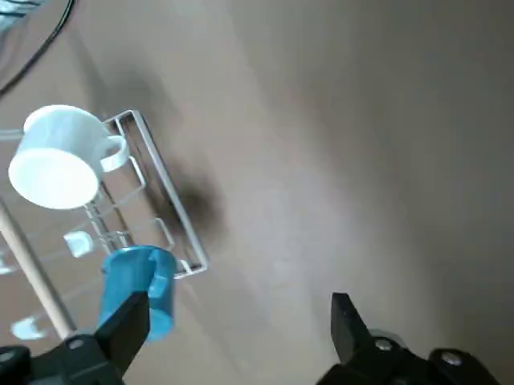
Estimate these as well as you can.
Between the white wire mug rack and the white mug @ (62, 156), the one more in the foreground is the white mug.
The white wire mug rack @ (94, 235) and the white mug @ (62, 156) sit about 23.7 cm from each other.
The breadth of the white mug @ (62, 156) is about 8.0 cm.
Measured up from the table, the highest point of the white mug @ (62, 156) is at 17.1 cm.
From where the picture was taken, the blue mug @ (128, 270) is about 28.9 cm away.
